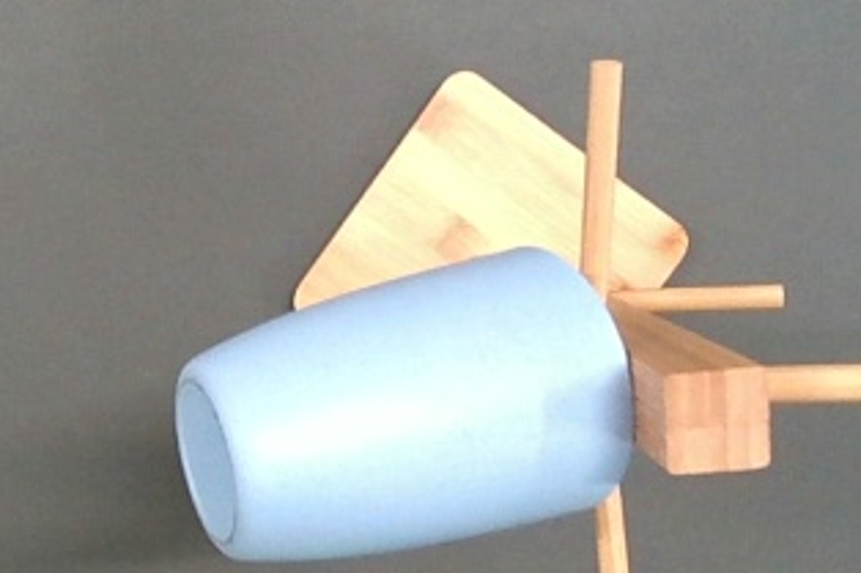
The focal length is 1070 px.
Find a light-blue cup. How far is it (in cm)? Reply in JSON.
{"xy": [451, 401], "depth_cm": 26.6}
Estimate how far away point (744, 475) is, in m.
0.597
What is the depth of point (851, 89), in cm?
56.4
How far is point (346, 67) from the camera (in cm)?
56.9
